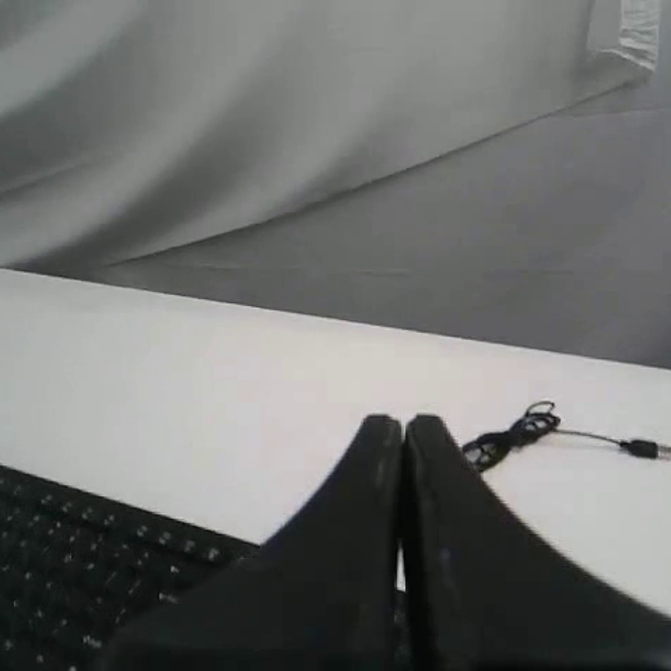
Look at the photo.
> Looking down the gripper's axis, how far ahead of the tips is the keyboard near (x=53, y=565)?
The keyboard near (x=53, y=565) is 10.1 in ahead.
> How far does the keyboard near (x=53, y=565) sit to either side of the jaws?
Just about 8.4 in to the left.
